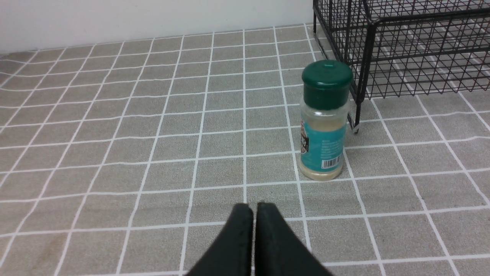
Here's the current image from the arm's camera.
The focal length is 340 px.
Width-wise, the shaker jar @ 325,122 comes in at 3.5 cm.
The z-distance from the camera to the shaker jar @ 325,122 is 26.9 cm.
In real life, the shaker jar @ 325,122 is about 10.6 cm long.
